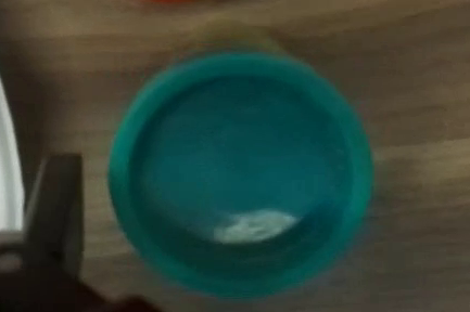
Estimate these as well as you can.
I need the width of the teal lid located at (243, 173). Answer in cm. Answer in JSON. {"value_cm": 5.2}
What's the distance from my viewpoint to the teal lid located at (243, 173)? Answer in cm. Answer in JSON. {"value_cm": 16.1}
